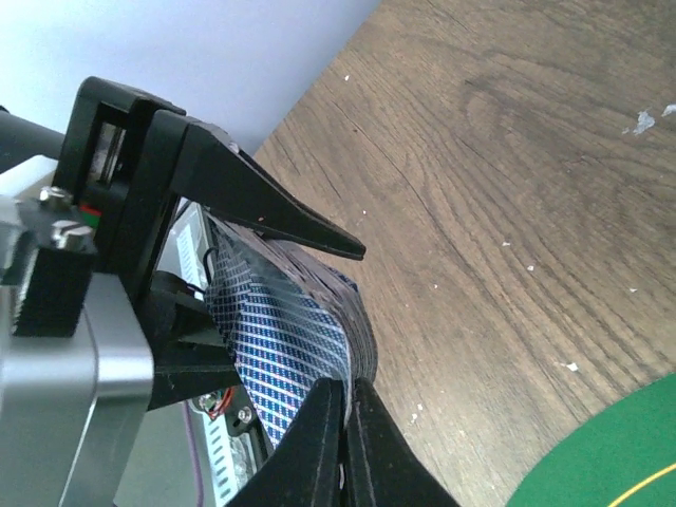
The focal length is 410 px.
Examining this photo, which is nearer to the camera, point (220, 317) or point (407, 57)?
point (220, 317)

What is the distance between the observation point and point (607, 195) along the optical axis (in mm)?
265

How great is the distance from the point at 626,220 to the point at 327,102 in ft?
1.16

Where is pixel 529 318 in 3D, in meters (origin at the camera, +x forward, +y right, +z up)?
(0.274, 0.130, -0.044)

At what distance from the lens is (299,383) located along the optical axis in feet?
0.36

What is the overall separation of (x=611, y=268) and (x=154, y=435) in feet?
1.79

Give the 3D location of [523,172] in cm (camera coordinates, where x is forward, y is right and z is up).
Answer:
(30.8, 14.1, 6.1)

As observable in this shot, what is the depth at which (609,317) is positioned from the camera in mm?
244

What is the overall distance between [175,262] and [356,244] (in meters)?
0.55

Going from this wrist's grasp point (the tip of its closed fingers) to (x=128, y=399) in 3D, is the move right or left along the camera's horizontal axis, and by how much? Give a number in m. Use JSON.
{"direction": "left", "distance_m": 0.037}

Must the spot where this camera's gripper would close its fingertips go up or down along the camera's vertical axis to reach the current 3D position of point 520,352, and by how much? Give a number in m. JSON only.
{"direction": "down", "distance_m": 0.031}

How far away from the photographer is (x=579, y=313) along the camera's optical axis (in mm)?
255

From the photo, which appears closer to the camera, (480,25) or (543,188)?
(543,188)

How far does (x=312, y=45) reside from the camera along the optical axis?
577 mm

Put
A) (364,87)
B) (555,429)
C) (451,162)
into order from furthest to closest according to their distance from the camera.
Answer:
(364,87)
(451,162)
(555,429)

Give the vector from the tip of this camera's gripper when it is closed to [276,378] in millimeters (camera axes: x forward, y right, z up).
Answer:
(26, -19, -2)

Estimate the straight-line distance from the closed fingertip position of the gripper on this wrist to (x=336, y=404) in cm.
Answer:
1.6

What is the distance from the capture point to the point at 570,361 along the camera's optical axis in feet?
0.82

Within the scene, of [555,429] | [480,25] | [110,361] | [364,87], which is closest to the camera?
[110,361]

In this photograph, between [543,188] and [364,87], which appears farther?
[364,87]

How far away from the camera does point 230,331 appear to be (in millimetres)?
148

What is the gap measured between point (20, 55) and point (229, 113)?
248 millimetres

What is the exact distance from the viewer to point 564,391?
24.8 cm

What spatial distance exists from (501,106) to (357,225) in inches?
6.44

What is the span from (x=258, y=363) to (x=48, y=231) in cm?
7.9

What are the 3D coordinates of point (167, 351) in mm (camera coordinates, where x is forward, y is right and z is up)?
(143, -59, -34)

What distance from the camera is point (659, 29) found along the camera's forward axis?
27.5cm
